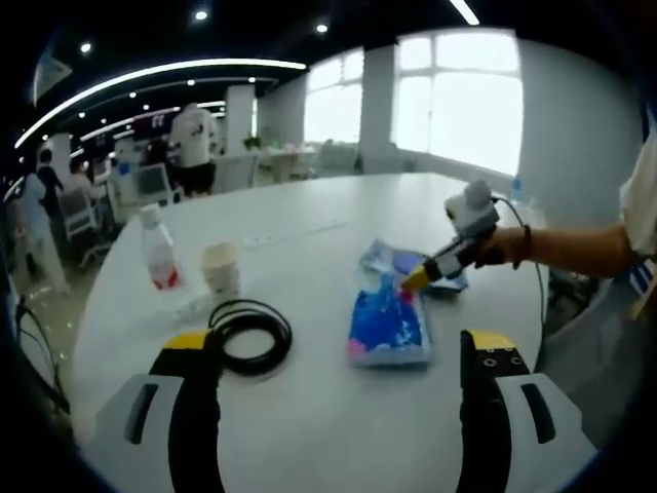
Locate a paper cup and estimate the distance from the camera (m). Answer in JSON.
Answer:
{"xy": [218, 269], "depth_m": 0.266}

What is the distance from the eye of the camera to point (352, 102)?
120.15 inches

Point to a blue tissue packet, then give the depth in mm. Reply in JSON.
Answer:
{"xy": [388, 327], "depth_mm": 240}

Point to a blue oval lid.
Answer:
[411, 265]

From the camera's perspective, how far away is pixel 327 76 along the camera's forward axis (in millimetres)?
3269

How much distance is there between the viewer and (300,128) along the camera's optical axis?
4.34 m

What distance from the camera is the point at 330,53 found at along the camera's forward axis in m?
3.02

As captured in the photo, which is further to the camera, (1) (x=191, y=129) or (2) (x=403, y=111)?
(2) (x=403, y=111)

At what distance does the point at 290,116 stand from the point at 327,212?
489.4 cm

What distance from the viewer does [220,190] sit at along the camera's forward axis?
1399 millimetres

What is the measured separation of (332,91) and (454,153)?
8.403ft

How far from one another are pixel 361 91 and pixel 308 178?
168.1 centimetres

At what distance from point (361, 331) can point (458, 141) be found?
8.267 ft

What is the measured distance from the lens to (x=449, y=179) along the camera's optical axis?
5.650 feet

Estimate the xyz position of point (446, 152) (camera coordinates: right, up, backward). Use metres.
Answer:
(1.271, 1.031, -2.168)

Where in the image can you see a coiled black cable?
(249, 334)

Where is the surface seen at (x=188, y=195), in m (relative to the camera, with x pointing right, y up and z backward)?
(-1.703, 0.517, -2.032)

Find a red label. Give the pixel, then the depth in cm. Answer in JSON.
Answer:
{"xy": [168, 278], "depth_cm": 22.5}

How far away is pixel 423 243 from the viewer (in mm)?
531

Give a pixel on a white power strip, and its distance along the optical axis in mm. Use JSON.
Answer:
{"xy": [292, 232], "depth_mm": 556}

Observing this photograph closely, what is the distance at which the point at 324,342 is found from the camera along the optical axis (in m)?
0.26

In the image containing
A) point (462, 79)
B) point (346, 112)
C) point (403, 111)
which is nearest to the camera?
point (462, 79)

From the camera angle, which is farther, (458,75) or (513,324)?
(458,75)
